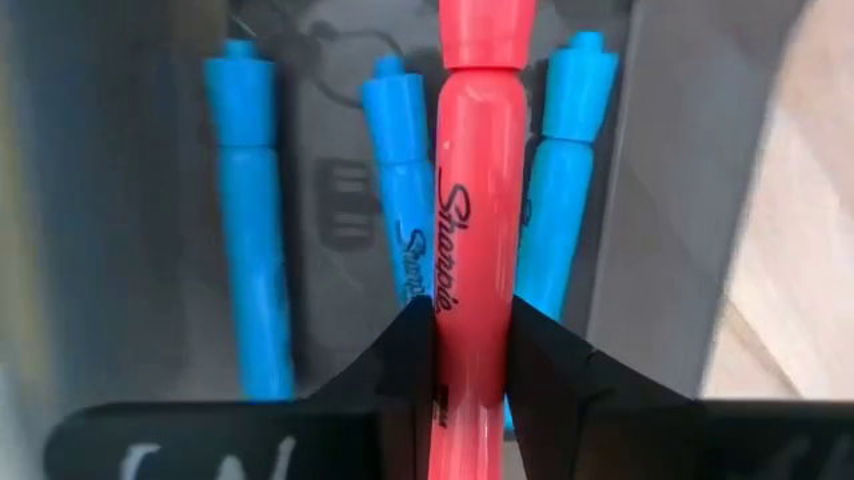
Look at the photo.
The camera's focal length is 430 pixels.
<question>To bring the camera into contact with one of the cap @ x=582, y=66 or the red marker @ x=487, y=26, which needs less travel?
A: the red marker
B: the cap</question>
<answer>A: the red marker</answer>
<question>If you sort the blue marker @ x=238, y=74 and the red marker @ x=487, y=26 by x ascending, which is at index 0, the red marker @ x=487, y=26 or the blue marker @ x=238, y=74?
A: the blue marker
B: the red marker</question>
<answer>A: the blue marker</answer>
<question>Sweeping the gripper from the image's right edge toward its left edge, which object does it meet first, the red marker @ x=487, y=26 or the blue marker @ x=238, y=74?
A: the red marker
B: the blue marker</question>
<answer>A: the red marker</answer>
